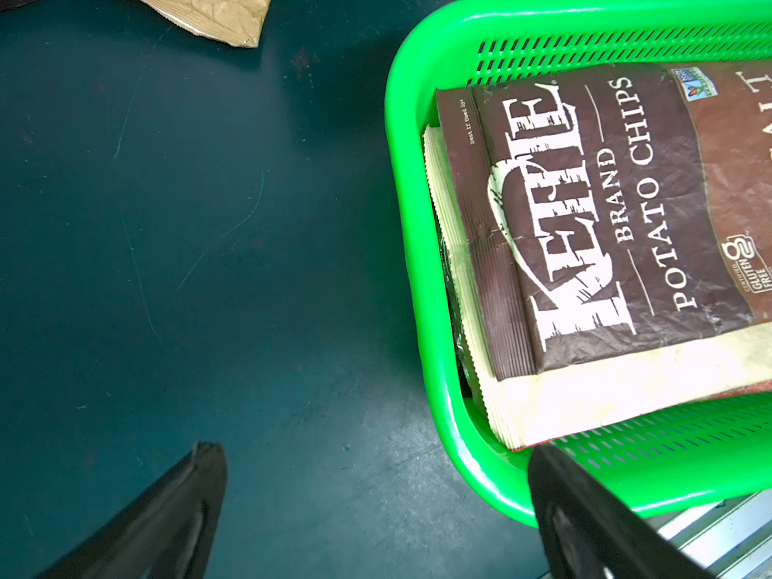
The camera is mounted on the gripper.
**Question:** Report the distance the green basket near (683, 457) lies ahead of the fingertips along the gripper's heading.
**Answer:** 4.7 centimetres

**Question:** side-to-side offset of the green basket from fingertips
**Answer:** 15.6 centimetres right

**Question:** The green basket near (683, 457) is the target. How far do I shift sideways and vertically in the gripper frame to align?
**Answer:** 15.6 centimetres right, then 6.2 centimetres down

